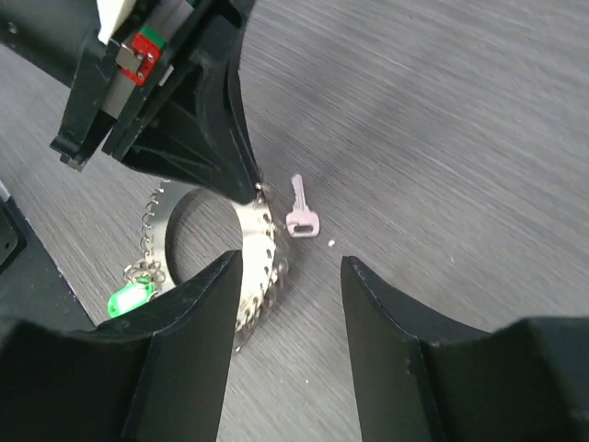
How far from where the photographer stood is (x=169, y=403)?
0.225 ft

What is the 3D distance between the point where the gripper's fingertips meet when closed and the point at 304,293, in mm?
117

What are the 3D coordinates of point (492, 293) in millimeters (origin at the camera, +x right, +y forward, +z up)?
(122, 222, -45)

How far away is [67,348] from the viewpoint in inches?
1.67

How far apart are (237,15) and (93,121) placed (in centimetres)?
7.1

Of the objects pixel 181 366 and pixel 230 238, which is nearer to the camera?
pixel 181 366

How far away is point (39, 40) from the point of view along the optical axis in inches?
4.96

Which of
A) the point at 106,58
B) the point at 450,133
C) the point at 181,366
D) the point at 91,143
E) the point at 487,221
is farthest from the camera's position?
the point at 450,133

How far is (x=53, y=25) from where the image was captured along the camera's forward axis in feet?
0.40

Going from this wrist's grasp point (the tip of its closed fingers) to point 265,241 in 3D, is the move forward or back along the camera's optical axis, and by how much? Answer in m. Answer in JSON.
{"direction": "forward", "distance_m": 0.084}

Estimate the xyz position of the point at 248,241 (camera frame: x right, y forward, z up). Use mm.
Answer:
(-32, 244, -14)

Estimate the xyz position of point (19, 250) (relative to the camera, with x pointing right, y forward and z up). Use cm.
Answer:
(-28.3, 36.6, -3.1)

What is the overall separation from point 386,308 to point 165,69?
100mm

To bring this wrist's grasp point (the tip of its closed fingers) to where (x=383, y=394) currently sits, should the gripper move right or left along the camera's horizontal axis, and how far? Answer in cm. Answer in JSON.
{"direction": "right", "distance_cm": 2.2}

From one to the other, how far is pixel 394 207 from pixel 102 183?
0.28 m

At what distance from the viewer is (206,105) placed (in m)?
0.14

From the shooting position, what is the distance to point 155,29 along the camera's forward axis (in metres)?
0.11

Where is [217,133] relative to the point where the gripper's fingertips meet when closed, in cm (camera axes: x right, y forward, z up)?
(-3.3, 1.4, 5.7)

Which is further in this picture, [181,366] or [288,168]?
[288,168]

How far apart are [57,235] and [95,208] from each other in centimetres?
5.1

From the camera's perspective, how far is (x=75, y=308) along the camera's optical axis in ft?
1.07

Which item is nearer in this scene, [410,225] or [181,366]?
[181,366]

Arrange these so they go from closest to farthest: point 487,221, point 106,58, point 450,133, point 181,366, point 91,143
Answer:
point 181,366 < point 106,58 < point 91,143 < point 487,221 < point 450,133

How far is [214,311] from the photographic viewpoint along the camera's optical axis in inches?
4.03

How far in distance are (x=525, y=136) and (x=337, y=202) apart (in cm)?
13.3

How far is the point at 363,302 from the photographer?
102 millimetres

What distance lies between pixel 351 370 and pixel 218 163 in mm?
158
